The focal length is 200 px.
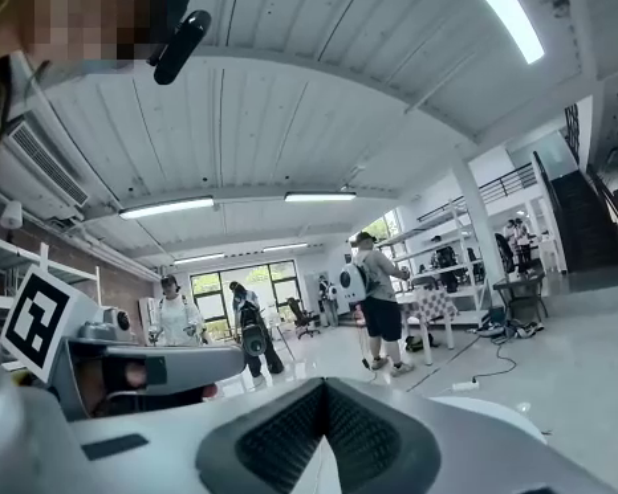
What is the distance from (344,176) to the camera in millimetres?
3290

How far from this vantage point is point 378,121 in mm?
2166

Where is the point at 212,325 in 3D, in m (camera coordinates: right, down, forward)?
(-2.421, 1.863, 4.524)

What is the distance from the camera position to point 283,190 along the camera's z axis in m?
3.12

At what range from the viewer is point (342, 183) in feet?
11.35

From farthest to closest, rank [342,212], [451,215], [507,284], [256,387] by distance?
[342,212]
[451,215]
[256,387]
[507,284]

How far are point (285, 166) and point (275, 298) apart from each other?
3301 mm

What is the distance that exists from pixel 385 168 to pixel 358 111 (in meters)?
1.43

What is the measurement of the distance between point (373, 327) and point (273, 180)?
2490mm

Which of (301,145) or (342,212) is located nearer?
(301,145)

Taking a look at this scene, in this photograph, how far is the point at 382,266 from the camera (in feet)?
6.58

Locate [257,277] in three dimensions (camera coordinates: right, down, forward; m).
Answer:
(-1.297, 0.751, 4.987)

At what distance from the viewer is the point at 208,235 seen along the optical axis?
13.847ft

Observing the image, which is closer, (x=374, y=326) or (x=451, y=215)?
(x=374, y=326)

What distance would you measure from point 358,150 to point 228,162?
170.6cm

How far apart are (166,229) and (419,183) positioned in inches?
190.03

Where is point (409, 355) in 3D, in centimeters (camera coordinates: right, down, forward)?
(130.0, 139.3, 217.0)

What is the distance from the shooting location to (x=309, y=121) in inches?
81.10

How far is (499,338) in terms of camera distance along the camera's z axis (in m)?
1.64

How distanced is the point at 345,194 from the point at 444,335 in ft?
8.77

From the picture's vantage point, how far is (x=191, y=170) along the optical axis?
232.8 cm

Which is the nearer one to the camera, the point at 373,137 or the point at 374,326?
the point at 374,326

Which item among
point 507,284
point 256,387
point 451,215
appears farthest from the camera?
point 451,215
